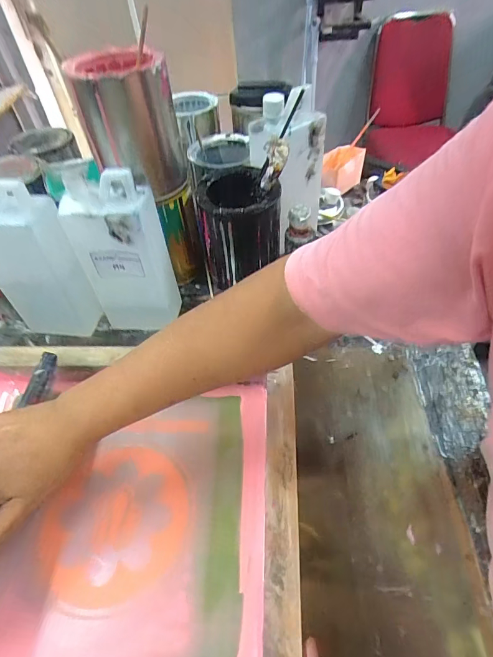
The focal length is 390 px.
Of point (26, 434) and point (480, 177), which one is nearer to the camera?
point (480, 177)

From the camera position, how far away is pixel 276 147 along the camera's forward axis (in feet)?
1.51

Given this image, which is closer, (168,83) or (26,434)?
(26,434)

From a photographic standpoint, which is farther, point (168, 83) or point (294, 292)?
point (168, 83)

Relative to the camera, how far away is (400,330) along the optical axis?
11.08 inches

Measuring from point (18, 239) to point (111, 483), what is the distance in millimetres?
287

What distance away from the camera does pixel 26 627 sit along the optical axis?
0.34 metres

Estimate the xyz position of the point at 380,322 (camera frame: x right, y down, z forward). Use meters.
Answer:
(0.097, -0.004, 0.280)

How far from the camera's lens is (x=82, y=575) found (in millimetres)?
356

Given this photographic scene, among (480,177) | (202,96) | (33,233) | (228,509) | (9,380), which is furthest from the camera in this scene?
(202,96)

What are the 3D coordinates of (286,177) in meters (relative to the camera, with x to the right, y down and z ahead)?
(0.056, -0.216, 0.553)

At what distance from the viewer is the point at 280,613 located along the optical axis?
296 millimetres

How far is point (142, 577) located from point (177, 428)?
14.2cm

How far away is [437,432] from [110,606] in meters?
0.37

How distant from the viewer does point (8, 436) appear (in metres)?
0.33

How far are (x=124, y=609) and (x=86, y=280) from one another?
356 millimetres

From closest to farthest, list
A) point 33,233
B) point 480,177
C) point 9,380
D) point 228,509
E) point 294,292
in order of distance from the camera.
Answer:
point 480,177
point 294,292
point 228,509
point 33,233
point 9,380

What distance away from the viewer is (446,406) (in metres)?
0.46

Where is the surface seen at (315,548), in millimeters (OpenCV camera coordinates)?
(87, 278, 490)

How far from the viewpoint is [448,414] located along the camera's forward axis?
45.1cm

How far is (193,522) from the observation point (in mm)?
365

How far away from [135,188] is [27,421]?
0.26 meters

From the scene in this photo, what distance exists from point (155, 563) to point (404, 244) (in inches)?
13.39
